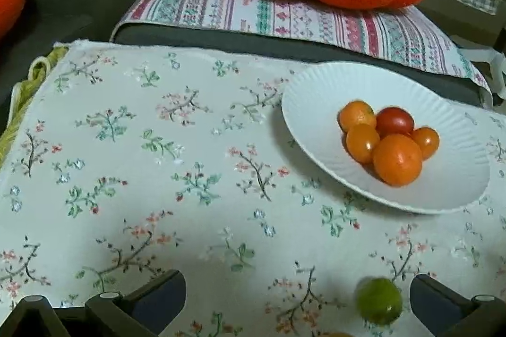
i wonder if the green fruit at [378, 296] is wider than 1 cm
Format: JSON
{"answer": true}

How far is the green fruit at [378, 296] away from the white plate at [454, 179]? (Unit: centimeters) Format: JSON
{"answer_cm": 15.4}

Which of the two, the smaller orange fruit at [356, 113] or the green fruit at [378, 296], is further from the camera? Format: JSON
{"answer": "smaller orange fruit"}

the depth at the white plate at [454, 179]? (Unit: centimeters) Format: JSON
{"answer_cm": 31.0}

